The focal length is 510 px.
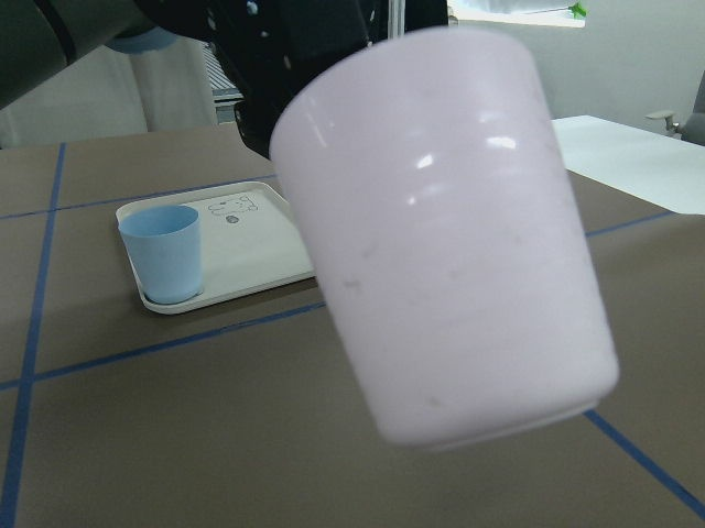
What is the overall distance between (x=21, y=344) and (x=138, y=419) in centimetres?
17.0

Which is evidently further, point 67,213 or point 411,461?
point 67,213

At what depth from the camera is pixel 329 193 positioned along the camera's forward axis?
0.464 ft

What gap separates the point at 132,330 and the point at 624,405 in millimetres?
434

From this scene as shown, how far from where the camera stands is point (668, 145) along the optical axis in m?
1.326

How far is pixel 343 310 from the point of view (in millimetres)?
149

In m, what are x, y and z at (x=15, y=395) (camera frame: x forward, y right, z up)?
(0.412, -0.274, -0.108)

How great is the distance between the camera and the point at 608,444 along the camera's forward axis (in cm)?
36.1

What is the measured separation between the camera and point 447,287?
0.131 m

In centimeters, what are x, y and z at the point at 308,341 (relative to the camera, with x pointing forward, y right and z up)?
(46.9, -4.1, -7.3)

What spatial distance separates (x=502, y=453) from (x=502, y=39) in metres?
0.297

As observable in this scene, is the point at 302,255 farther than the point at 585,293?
Yes

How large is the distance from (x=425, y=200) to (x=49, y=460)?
357 mm

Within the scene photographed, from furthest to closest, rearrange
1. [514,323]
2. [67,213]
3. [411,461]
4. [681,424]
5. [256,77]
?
[67,213], [681,424], [411,461], [256,77], [514,323]

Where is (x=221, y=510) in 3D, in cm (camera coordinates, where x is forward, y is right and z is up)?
(32.1, -8.3, -15.7)

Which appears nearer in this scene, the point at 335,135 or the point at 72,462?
the point at 335,135

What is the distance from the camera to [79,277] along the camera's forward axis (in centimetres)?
57.5

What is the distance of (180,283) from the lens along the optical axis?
508mm

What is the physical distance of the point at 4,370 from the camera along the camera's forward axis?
43.9cm

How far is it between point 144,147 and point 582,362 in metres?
1.036

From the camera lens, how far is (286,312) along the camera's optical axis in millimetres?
509

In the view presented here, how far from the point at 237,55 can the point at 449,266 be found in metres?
0.142

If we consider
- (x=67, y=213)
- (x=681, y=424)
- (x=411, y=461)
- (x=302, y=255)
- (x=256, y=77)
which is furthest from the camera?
(x=67, y=213)
